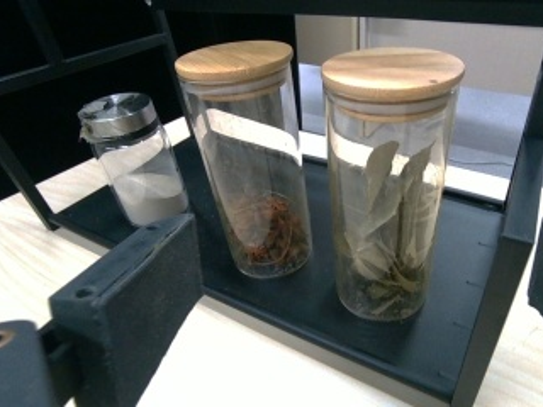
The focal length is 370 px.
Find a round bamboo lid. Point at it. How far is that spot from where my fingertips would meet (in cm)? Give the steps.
Where the fingertips would meet: at (357, 225), depth ~ 11.2 cm
Round bamboo lid: at (382, 75), depth ~ 16.3 cm
Ahead = object depth - fingertip depth = 16.3 - 11.2 = 5.1 cm
Right of the fingertips ~ 1.5 cm
Down from the fingertips ~ -6.3 cm
Distance = sqrt(ahead**2 + right**2 + down**2) = sqrt(5.1**2 + 1.5**2 + (-6.3)**2) = 8.2 cm
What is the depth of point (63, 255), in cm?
32.4
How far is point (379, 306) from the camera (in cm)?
23.8
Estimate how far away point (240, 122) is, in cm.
20.9
